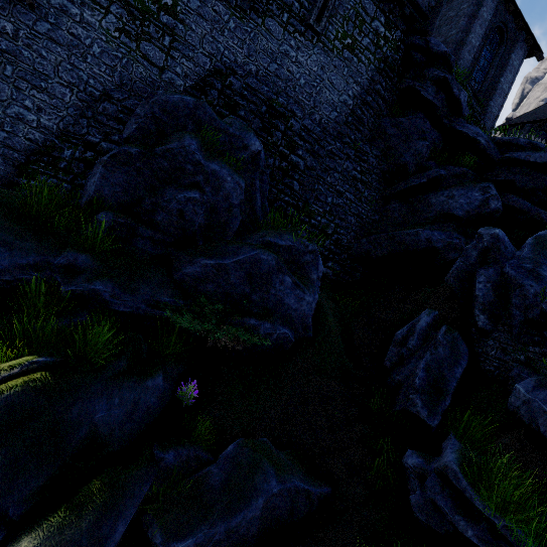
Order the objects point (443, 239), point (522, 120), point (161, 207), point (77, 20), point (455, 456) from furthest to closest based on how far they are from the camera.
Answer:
point (522, 120), point (443, 239), point (77, 20), point (161, 207), point (455, 456)

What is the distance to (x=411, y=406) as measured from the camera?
8577 mm

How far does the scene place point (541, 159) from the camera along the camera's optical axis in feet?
51.5

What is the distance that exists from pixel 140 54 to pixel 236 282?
28.7 feet

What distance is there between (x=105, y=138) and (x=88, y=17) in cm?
368

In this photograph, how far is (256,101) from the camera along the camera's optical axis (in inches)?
496

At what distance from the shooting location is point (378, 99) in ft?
52.0

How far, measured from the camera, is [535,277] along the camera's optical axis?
10.2 m

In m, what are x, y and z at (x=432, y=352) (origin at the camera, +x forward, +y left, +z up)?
(9.72, -4.63, -2.30)

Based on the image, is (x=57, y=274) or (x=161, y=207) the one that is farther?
(x=161, y=207)

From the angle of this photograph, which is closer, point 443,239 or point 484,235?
point 484,235

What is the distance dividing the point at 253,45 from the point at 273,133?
329 centimetres

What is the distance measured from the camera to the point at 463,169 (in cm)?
1616

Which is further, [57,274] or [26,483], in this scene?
[57,274]

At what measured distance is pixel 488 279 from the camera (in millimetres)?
11033

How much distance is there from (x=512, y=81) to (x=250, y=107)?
1808 cm

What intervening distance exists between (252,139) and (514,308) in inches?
376

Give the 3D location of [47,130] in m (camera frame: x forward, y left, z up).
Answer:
(9.91, 7.22, 4.56)

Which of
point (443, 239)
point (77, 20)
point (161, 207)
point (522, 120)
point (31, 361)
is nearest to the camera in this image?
point (31, 361)

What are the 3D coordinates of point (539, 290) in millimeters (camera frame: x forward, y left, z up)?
(9923, -7783, -502)

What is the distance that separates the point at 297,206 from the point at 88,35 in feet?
30.6

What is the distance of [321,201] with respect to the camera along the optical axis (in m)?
14.9

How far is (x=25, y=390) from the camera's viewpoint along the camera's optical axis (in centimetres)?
455
